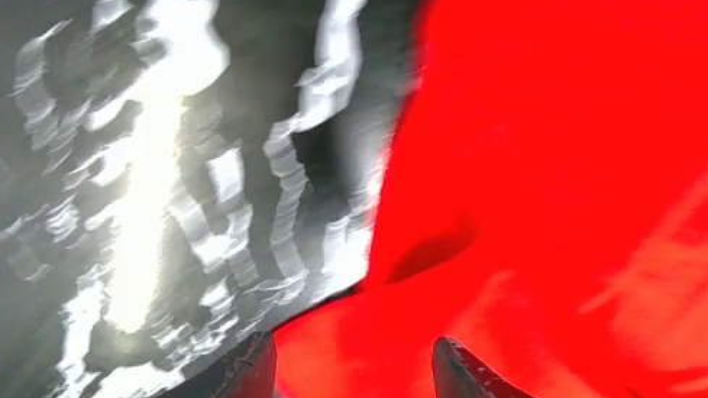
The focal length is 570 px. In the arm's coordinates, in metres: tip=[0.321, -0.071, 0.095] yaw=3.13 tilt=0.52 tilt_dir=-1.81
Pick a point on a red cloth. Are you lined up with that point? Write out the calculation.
Red cloth: at (601, 207)
Going straight down, the gripper lands at: (328, 251)
Error right in the image ≈ 0.114 m
Error up in the image ≈ 0.017 m
Image right, in the arm's axes = (cos(yaw), sin(yaw)) = (cos(3.13), sin(3.13)) = (-1.000, 0.012)
Image up, in the arm's axes = (-sin(yaw), cos(yaw)) = (-0.012, -1.000)
Move = error right * image right + error up * image up = 0.114 * (-1.000, 0.012) + 0.017 * (-0.012, -1.000) = (-0.114, -0.016) m
Goal = tip + move = (0.321, -0.071) + (-0.114, -0.016) = (0.207, -0.087) m
Distance to move = sqrt((-0.114)^2 + (-0.016)^2) = 0.115 m
Lined up (within 0.02 m)? 0.115 >= 0.02, so no
